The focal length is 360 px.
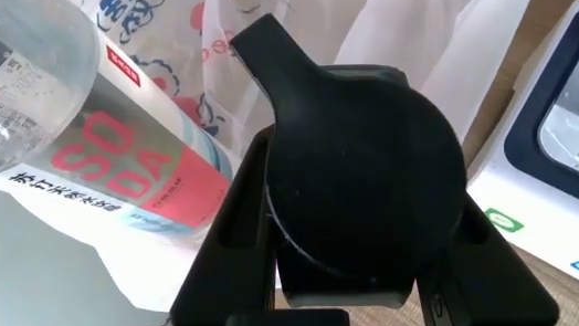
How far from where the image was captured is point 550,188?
15.0 centimetres

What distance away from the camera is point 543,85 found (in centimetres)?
15.9

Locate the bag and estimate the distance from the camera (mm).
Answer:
(282,2), 282 mm

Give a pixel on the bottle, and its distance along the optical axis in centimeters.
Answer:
[83,124], 10.1 centimeters

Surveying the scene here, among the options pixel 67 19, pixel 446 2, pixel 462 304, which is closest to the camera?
pixel 462 304

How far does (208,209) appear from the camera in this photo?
0.572 feet

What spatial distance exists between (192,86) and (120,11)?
0.276ft

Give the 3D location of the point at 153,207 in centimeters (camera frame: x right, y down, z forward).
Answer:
(-5.3, 1.7, 14.5)

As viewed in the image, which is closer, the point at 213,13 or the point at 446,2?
the point at 446,2

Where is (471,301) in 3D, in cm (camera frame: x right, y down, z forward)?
(3.5, 2.7, 6.9)

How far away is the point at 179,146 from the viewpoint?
0.142m

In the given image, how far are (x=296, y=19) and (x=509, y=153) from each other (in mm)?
182

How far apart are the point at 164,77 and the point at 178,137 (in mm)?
150

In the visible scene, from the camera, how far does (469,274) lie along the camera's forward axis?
0.243ft

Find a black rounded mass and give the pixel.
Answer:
(350, 168)

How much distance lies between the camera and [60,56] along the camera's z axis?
93 millimetres

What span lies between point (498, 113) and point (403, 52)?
7.1 centimetres

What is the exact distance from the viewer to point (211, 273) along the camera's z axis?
0.256 ft

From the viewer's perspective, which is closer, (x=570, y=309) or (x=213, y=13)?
(x=570, y=309)

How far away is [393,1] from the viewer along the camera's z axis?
241mm
